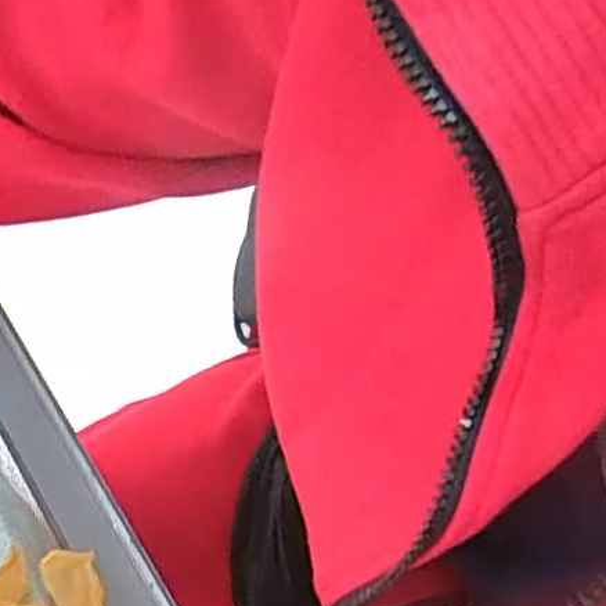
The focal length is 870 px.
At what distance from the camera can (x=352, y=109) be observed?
24.2 centimetres

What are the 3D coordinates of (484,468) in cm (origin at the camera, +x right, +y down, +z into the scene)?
(4.5, 4.2, 21.8)

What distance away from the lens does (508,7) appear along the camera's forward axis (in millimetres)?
184

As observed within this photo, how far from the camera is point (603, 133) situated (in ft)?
0.600

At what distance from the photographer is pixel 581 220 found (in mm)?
189

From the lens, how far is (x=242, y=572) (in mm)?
466

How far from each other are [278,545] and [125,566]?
14.7cm

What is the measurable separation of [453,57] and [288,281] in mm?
113

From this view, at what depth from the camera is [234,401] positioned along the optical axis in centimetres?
54.1

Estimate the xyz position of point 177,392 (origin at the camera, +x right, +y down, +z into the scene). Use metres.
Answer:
(-0.086, 0.062, 0.588)

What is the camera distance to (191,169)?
35.3cm

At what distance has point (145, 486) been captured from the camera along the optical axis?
0.521m

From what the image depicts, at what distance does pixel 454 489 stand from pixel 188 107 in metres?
0.148

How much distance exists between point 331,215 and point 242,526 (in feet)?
0.867

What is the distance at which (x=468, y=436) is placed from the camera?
220 millimetres

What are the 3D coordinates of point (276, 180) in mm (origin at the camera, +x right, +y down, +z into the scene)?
(-9, -37, 273)
